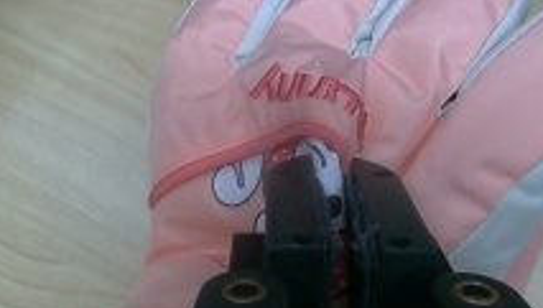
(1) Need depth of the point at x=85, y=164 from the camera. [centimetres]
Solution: about 22.3 cm
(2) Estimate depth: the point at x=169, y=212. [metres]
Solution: about 0.141 m
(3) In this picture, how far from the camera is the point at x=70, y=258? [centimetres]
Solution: about 20.3 cm
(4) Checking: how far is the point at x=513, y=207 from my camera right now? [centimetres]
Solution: about 11.2 cm
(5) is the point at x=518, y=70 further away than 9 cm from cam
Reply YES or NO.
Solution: YES
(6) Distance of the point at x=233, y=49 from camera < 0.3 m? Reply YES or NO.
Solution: YES
